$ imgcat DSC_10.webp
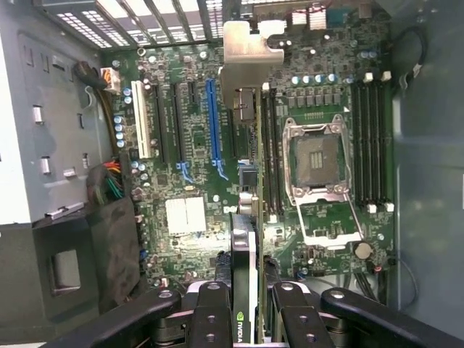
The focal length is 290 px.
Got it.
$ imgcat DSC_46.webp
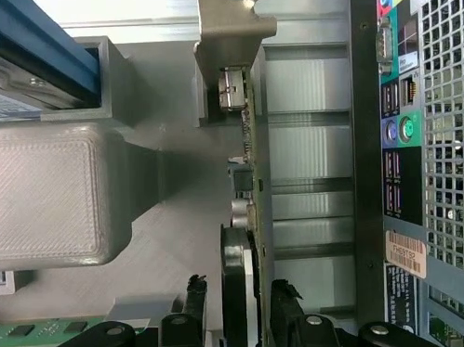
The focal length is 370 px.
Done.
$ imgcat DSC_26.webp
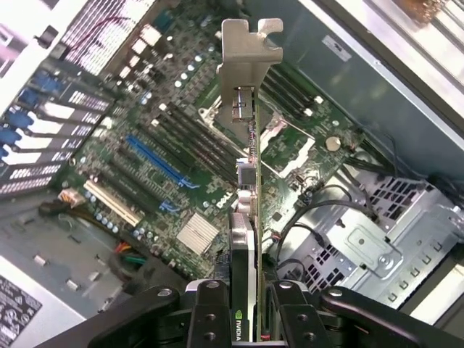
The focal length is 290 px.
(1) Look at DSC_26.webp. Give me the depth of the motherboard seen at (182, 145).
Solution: about 37.1 cm
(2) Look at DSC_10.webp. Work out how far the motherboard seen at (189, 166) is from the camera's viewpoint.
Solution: about 33.6 cm
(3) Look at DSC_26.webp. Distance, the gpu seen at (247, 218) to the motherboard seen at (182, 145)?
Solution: about 23.9 cm
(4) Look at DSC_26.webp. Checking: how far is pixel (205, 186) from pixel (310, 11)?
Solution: about 23.6 cm
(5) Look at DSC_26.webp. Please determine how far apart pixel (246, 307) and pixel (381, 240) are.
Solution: about 24.0 cm
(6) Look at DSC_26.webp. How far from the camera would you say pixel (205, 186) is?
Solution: about 38.6 cm
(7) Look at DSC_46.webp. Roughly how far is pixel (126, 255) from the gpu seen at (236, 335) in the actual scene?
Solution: about 9.6 cm
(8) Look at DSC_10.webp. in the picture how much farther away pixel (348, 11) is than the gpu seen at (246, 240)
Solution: about 17.4 cm
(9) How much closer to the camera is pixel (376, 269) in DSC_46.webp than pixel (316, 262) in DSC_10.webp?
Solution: 13.9 cm
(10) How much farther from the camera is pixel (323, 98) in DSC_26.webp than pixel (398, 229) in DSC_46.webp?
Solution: 18.4 cm
